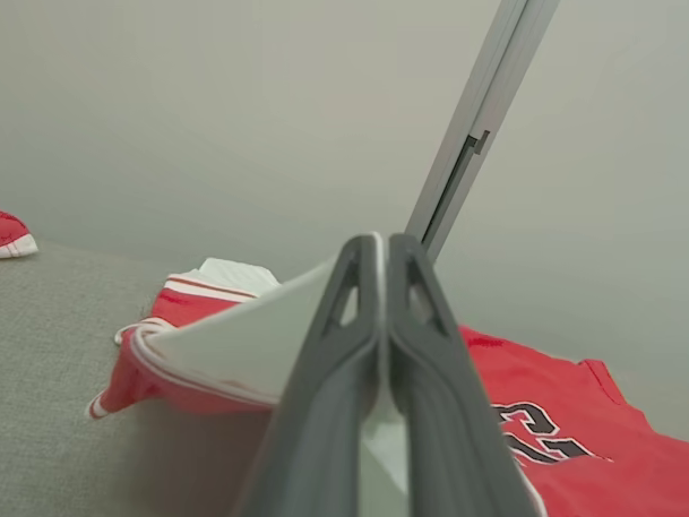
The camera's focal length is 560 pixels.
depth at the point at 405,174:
0.74 m
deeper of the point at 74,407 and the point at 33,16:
the point at 33,16
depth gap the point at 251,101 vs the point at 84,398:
0.36 m
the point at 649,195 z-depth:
0.77 m
